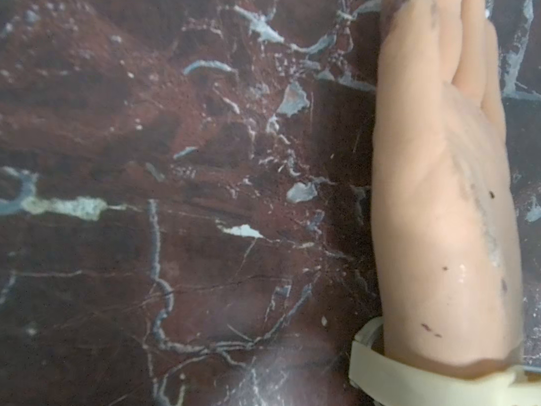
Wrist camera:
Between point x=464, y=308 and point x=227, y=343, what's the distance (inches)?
Straight line: 2.8 inches.

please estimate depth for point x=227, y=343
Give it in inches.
4.4 inches, roughly.

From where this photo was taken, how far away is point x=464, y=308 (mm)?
It's 93 millimetres away.

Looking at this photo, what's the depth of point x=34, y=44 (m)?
Estimated at 0.092 metres.

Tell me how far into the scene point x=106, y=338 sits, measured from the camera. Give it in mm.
94 millimetres, roughly.

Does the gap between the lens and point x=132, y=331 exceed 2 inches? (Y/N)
Y

